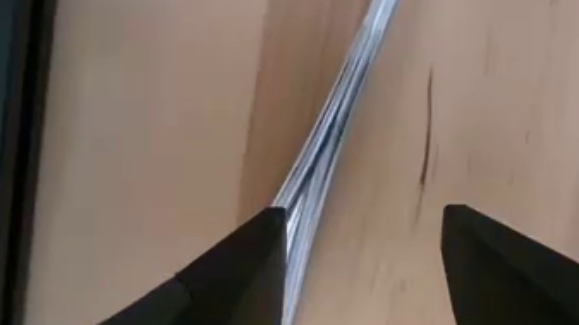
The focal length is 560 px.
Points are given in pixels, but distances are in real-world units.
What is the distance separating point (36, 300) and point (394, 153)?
9.9 centimetres

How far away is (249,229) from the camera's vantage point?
9.4 centimetres

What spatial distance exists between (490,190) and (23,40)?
0.120m

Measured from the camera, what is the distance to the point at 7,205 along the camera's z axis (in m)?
0.137

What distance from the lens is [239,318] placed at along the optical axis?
0.216 ft

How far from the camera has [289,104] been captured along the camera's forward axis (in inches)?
5.50

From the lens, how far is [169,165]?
0.468 feet

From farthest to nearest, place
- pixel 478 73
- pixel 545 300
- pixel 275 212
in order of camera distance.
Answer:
pixel 478 73, pixel 275 212, pixel 545 300

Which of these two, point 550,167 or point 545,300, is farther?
point 550,167

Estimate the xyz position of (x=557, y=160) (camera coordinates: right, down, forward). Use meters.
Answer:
(0.069, 0.000, 0.140)

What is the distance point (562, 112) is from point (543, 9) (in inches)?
1.05

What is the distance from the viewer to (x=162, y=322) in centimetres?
6.4

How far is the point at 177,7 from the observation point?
0.137 metres

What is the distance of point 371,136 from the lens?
0.461 feet

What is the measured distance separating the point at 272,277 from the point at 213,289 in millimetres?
14

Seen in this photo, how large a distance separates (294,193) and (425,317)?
4.8 centimetres

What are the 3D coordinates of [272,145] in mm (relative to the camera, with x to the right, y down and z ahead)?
(-4, -4, 141)

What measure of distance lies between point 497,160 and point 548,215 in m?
0.020

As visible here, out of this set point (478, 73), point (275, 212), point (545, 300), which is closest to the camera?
point (545, 300)

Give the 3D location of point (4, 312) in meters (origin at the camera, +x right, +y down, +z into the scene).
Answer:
(-0.072, 0.038, 0.146)

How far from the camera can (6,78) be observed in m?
0.130

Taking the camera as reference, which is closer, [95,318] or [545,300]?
[545,300]

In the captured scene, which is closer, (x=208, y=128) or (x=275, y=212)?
(x=275, y=212)
